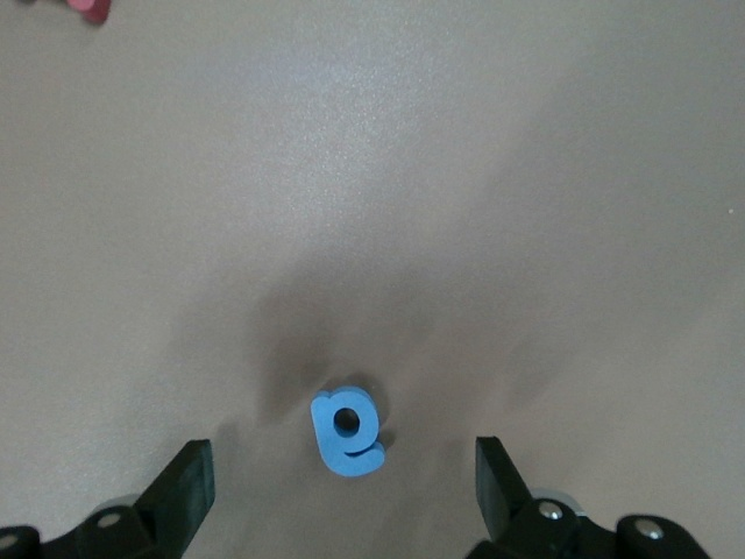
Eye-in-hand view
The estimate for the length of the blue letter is 34 mm.
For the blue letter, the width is 23 mm.
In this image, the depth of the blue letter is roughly 168 mm.
